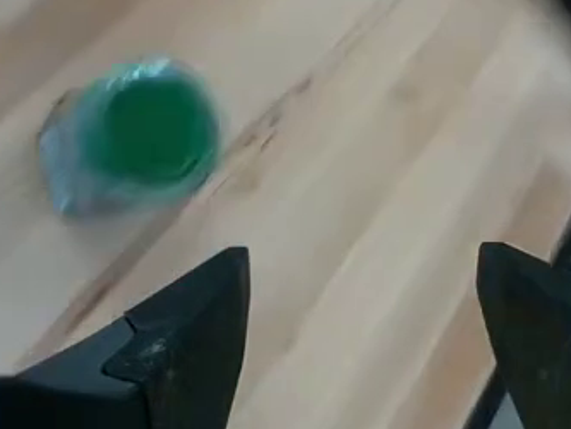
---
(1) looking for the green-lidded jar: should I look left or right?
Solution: Left.
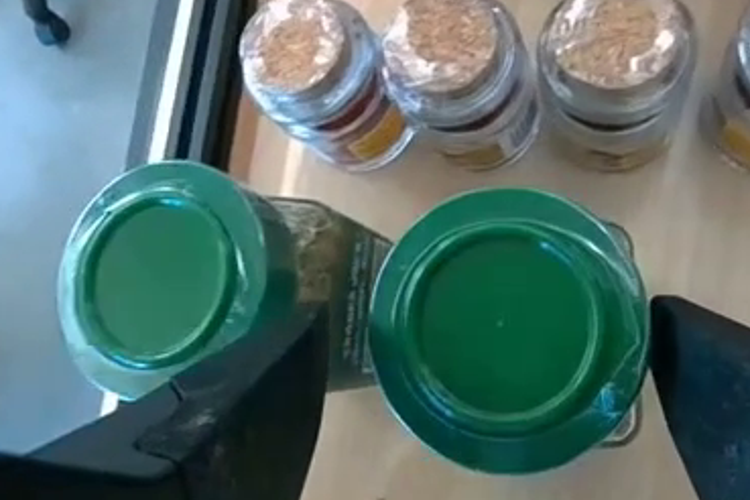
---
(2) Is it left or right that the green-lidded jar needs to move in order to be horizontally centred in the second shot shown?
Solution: Left.
